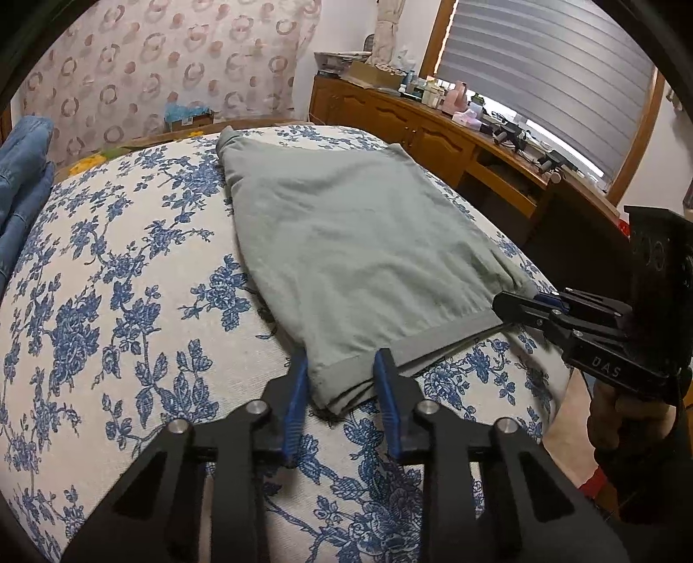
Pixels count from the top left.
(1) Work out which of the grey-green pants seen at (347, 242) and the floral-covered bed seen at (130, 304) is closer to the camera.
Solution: The floral-covered bed
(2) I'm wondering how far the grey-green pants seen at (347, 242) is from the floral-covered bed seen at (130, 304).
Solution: 15.1 cm
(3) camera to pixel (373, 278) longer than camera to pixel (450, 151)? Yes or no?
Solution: No
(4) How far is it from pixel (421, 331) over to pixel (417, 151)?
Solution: 138.1 cm
